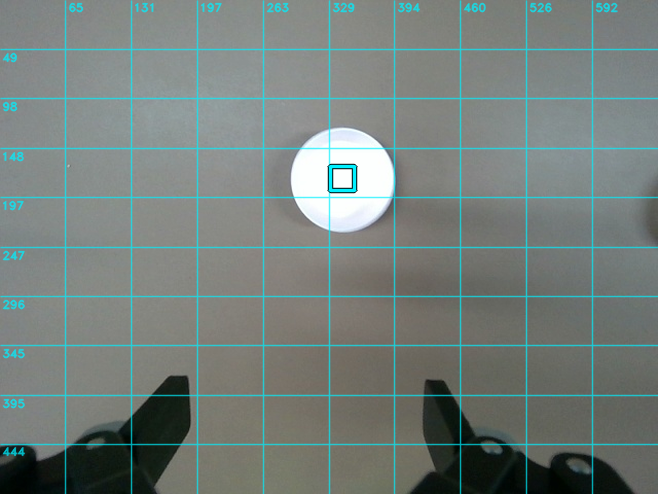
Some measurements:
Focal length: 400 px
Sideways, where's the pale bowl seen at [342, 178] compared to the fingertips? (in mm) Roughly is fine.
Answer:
Estimate: 23 millimeters right.
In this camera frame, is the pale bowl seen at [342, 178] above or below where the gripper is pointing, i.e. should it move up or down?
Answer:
Move the hand up.
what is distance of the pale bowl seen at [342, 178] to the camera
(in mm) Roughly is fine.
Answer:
Estimated at 497 millimeters.
